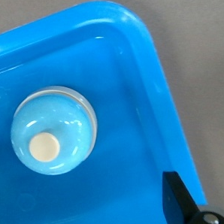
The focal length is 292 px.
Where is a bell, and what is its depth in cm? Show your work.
Pixel: (54, 132)
Opposite edges: (19, 158), (89, 102)
Size in the image = √((89 - 19)² + (158 - 102)²) = 90 px
Physical size ≈ 6.2 cm
Distance from the camera = focal length × physical size / size in the image = 292 × 6.2 / 90 = 20.1 cm
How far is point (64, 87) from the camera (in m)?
0.22
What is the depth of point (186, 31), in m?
0.21
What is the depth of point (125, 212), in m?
0.24
